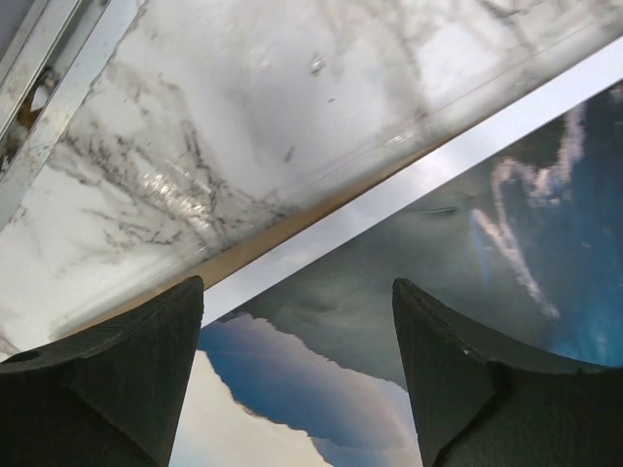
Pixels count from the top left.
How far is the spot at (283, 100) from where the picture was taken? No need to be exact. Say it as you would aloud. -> Sixteen centimetres.
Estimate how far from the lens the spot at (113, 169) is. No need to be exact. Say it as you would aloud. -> Seventeen centimetres.
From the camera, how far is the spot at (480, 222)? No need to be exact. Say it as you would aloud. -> Nineteen centimetres.
